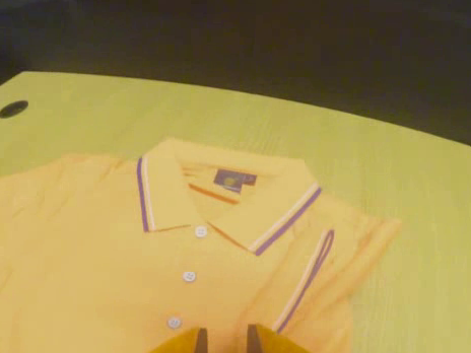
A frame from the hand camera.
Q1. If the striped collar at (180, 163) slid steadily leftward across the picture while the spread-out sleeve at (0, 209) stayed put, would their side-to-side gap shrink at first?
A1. yes

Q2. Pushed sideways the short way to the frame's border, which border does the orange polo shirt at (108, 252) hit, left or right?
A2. left

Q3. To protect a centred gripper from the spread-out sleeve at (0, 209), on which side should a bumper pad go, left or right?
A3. left

